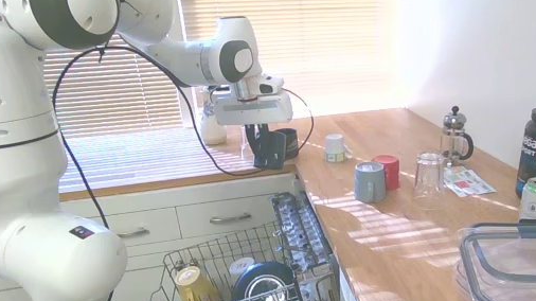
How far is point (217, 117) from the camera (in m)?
1.043
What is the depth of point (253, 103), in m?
1.002
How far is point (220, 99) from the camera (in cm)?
101.5
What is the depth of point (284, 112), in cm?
99.2
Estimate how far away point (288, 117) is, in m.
0.995
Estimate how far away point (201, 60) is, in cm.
85.0
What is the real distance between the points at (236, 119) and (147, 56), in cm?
27.6
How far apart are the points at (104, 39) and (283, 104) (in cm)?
49.9
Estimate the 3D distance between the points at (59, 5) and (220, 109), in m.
0.575
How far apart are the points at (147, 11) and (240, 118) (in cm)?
41.8
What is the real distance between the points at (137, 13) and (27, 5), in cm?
17.4
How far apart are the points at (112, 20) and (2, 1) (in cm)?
11.5
